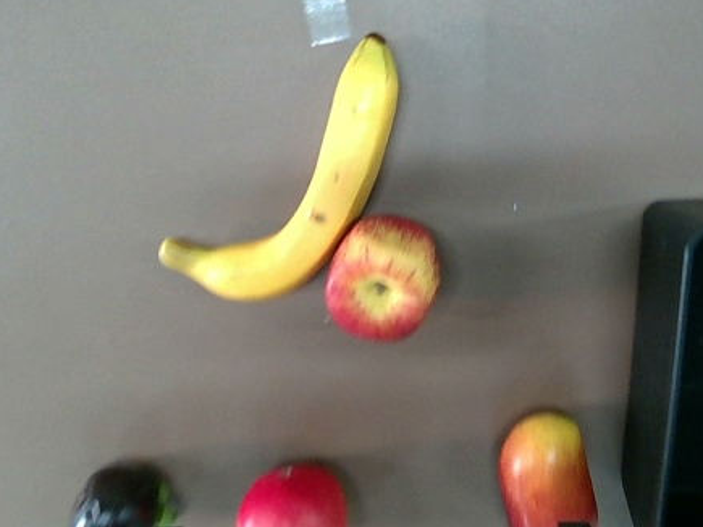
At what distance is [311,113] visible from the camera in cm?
39.1

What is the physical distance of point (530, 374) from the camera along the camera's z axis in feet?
1.383

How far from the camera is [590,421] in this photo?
0.426 m

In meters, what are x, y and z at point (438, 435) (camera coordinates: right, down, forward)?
(0.064, 0.125, 0.445)

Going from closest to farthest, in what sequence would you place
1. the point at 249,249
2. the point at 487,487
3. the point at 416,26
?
the point at 416,26
the point at 249,249
the point at 487,487

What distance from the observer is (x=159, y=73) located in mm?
396

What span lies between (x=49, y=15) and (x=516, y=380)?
37.0cm

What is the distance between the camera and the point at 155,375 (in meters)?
0.459

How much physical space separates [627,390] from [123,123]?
1.232ft

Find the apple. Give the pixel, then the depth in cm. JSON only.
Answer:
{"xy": [382, 278], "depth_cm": 35.3}

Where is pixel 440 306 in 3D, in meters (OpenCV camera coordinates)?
(0.060, 0.029, 0.416)

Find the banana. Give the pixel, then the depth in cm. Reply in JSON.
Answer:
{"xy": [336, 185], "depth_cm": 36.8}

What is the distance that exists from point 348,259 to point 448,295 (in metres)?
0.090

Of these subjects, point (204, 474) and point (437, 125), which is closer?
point (437, 125)

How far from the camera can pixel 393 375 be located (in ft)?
1.428

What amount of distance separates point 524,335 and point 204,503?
11.01 inches

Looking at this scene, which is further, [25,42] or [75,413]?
[75,413]

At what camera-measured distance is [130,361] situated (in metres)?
0.459

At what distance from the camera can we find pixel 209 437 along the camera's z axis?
470 millimetres

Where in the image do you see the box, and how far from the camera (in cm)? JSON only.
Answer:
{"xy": [652, 361], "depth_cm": 35.3}
